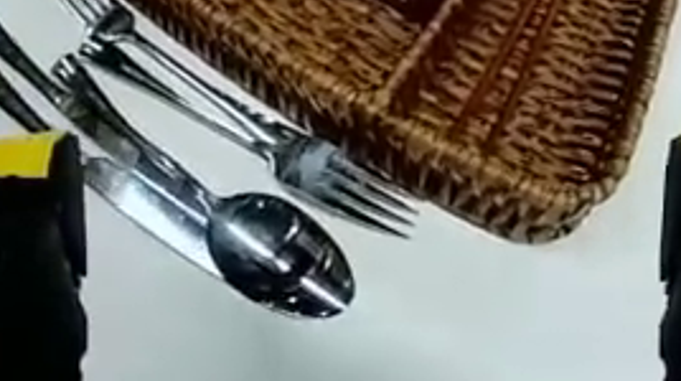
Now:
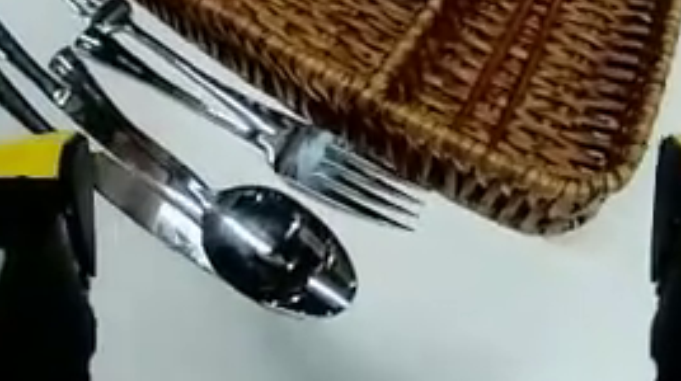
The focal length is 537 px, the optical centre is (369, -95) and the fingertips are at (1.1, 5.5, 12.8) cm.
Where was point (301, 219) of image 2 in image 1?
[300, 224]
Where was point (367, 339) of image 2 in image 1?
[361, 342]
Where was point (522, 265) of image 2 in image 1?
[512, 271]
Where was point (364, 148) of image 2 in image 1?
[364, 159]
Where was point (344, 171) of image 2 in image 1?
[343, 181]
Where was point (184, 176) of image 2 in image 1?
[187, 183]
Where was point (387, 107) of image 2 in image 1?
[390, 122]
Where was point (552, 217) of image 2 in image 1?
[540, 226]
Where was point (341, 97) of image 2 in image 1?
[346, 111]
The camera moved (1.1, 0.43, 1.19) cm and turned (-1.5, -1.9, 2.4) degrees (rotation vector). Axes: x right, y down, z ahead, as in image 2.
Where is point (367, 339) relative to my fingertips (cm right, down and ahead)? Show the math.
Same point in image 1: (361, 342)
Lens distortion: too large to triangulate
Depth by eye ≈ 14.9 cm
Right of the camera ≈ -0.1 cm
Down from the camera ≈ 16.0 cm
Offset = (right, down, depth) - fingertips = (-0.1, 16.0, 14.9) - (1.1, 5.5, 12.8) = (-1.2, 10.5, 2.1) cm
Would the fingertips close on that exact spot? no
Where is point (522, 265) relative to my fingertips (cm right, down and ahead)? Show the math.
Same point in image 1: (512, 271)
Lens distortion: too large to triangulate
Depth by eye ≈ 16.7 cm
Right of the camera ≈ 5.9 cm
Down from the camera ≈ 14.0 cm
Offset = (right, down, depth) - fingertips = (5.9, 14.0, 16.7) - (1.1, 5.5, 12.8) = (4.8, 8.5, 3.9) cm
Would the fingertips close on that exact spot? no
